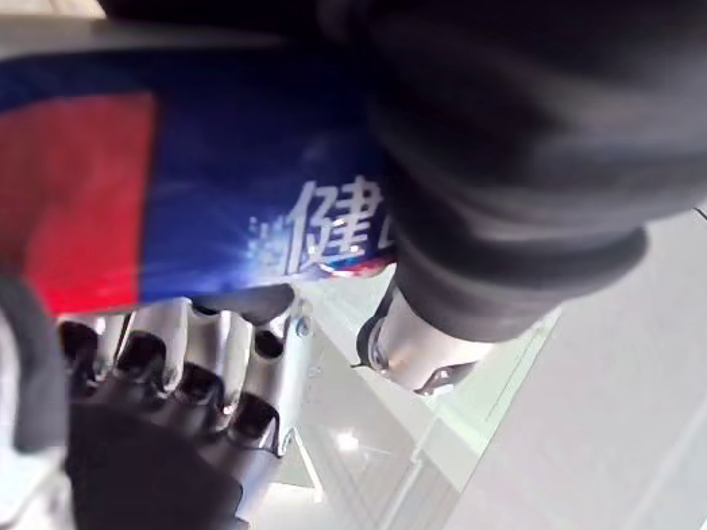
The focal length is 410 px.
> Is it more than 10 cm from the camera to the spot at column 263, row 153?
no
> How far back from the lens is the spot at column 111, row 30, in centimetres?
6.2 cm
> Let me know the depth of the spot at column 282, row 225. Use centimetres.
8.4 cm
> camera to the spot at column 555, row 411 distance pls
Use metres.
1.077 m
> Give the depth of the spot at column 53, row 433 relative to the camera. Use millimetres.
93 mm
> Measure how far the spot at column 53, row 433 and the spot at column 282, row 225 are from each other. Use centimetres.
7.3 cm
